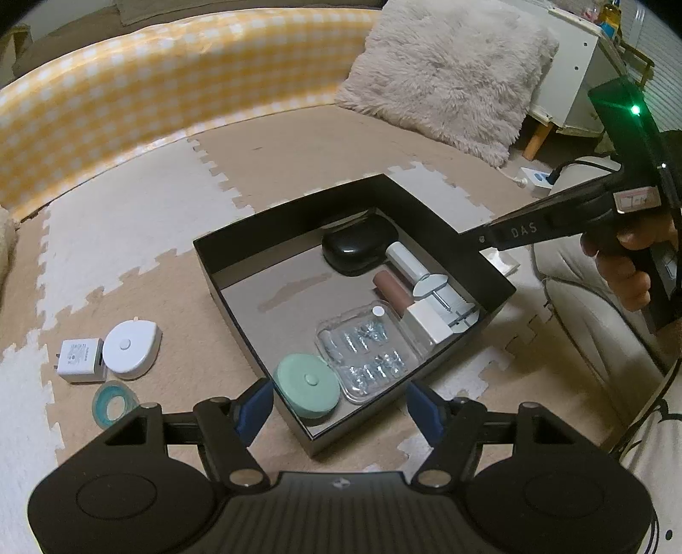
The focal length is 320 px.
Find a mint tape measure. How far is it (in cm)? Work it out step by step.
Pixel: (307, 385)
Edges: (290, 354), (327, 415)
Span in pixels = sqrt((327 - 290)^2 + (415 - 354)^2) = 71 px
Physical span ≈ 5.1 cm
Distance from the camera = focal length * physical span / span in pixels = 320 * 5.1 / 71 = 23.0 cm
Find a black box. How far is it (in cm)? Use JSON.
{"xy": [298, 222], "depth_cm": 28.5}
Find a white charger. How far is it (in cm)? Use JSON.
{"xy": [81, 360], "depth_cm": 20.5}
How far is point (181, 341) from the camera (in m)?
0.253
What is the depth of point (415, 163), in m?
0.454
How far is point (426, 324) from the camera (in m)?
0.245
